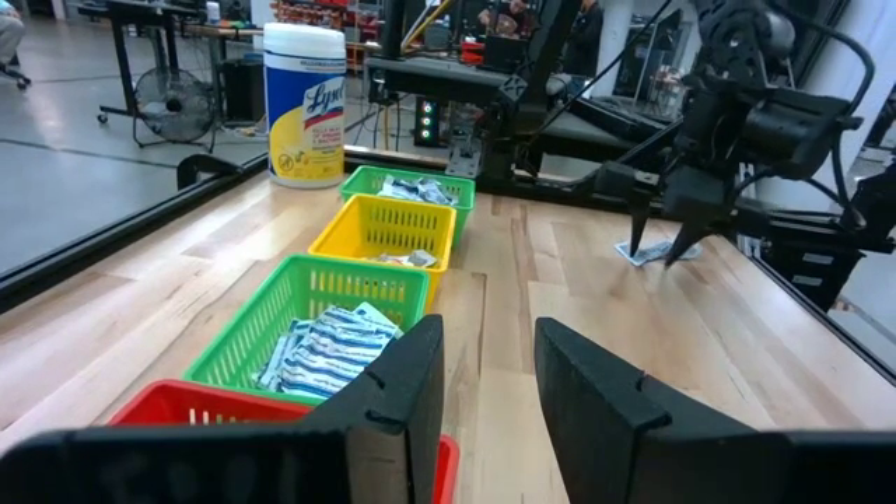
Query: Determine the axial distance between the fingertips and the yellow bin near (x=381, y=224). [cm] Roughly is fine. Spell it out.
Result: Forty centimetres.
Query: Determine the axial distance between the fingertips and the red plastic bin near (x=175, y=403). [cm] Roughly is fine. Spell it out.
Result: Nine centimetres.
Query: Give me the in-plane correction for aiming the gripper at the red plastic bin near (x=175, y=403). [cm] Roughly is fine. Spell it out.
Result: Fifteen centimetres to the left and nine centimetres down.
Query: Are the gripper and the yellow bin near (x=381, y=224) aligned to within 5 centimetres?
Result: No.
